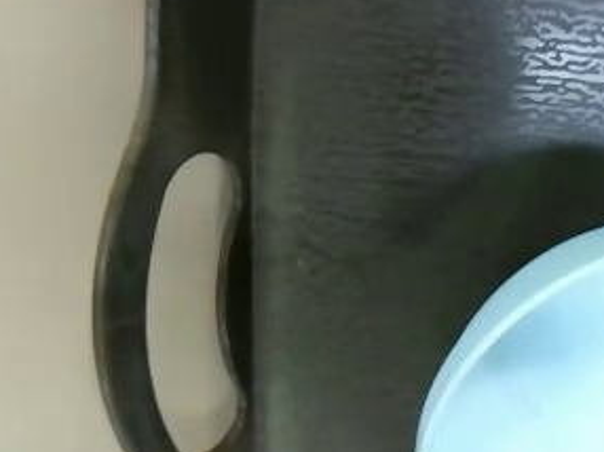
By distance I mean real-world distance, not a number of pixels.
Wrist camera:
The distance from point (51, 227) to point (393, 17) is 10.0cm.
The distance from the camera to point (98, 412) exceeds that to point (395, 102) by 2.9cm.
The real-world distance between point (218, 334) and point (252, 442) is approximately 3.6cm.
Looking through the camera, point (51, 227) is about 19.0cm away.
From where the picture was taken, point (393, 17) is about 17.4cm away.
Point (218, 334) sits 20.3cm from the camera.
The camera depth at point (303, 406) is 21.1cm.
